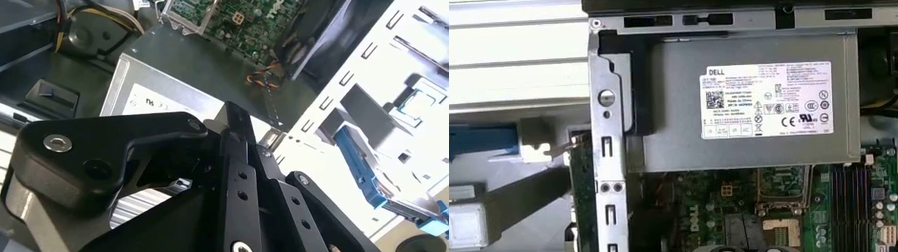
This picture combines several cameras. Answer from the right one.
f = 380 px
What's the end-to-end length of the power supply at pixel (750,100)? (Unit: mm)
It measures roughly 121 mm.

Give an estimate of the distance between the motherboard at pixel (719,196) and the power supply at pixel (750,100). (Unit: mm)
Roughly 169 mm.

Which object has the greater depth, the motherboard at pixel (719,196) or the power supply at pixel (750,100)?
My answer is the motherboard.

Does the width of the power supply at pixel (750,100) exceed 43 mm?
yes

